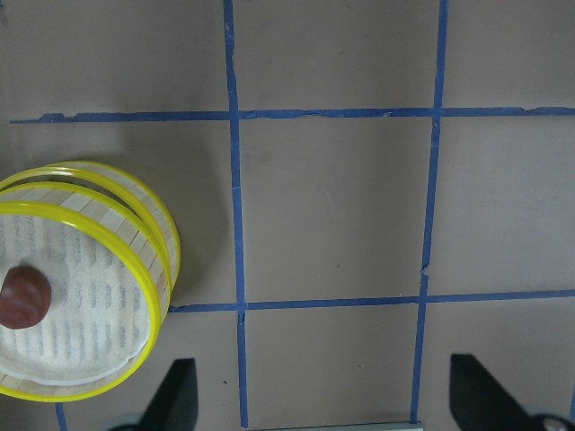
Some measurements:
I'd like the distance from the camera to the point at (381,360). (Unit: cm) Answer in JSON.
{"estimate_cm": 56.0}
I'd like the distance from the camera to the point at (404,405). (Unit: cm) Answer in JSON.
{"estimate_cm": 57.9}
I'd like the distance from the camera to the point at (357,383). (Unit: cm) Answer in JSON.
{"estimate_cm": 56.7}
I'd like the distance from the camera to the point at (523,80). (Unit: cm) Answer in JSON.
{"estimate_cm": 48.1}
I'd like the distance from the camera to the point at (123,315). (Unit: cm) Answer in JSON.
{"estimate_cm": 43.0}
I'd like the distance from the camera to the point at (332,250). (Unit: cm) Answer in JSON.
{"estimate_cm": 51.8}
